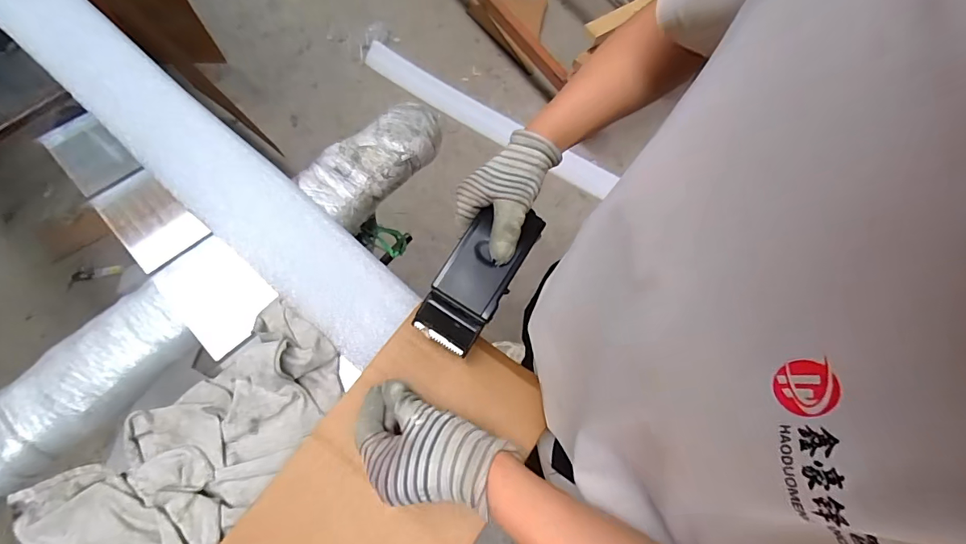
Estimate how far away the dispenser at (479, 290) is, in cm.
41.7
